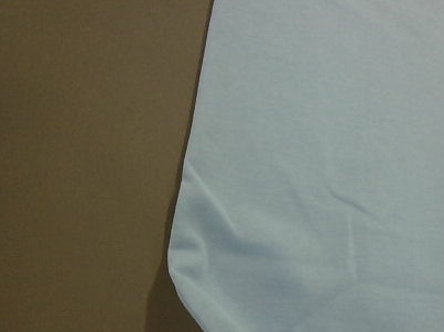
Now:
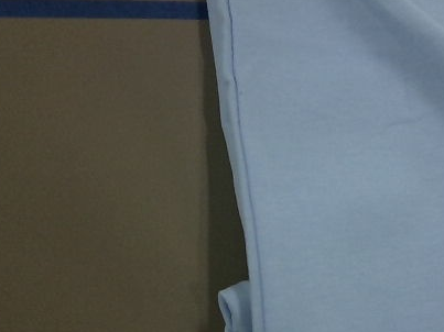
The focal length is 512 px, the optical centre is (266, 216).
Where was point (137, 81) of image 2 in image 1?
out of view
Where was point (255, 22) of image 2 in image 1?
out of view
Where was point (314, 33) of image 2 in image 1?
out of view
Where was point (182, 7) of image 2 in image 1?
out of view
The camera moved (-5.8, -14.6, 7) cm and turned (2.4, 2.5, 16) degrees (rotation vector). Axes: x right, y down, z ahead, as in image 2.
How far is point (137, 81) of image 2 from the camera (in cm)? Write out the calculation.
In image 1: out of view, so can't triangulate
Depth by eye ≈ 21.7 cm
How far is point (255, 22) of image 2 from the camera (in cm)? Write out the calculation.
In image 1: out of view, so can't triangulate
Depth by eye ≈ 23.2 cm
